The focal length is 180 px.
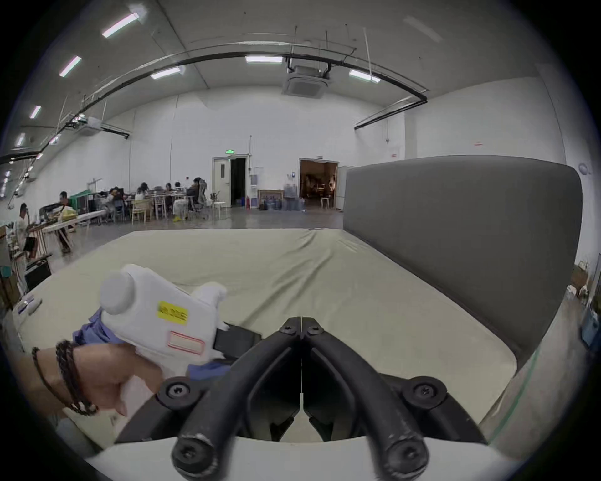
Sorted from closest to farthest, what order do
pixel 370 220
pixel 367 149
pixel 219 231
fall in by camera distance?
1. pixel 370 220
2. pixel 219 231
3. pixel 367 149

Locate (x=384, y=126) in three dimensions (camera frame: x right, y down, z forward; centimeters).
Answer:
(401.3, -543.6, 679.0)

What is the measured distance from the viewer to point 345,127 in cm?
658.2

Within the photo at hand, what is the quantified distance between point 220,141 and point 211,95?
224.8cm

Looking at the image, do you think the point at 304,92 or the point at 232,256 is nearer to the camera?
the point at 232,256

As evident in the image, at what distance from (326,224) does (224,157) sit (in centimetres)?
490.4

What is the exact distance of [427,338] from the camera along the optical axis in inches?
12.92

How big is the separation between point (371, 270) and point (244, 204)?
7.091 meters

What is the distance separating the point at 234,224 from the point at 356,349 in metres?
4.150

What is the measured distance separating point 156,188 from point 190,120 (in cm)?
313.9

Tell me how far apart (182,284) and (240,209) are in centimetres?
623.7

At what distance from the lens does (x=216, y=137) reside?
5.795m

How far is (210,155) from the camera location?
19.605 ft

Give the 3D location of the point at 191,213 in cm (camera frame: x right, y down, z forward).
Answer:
(-304.1, -76.5, 433.6)

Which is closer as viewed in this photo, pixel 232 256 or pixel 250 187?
pixel 232 256

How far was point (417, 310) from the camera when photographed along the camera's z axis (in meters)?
0.441

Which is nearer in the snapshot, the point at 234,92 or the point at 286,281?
the point at 286,281

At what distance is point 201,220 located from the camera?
4332mm

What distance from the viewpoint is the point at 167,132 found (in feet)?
17.051

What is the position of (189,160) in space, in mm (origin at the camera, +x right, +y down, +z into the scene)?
(-4496, -3223, 5825)

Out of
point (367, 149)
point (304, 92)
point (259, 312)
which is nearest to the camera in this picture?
point (259, 312)

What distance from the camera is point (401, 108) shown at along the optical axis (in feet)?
12.846

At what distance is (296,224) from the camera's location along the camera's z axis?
4.375 m
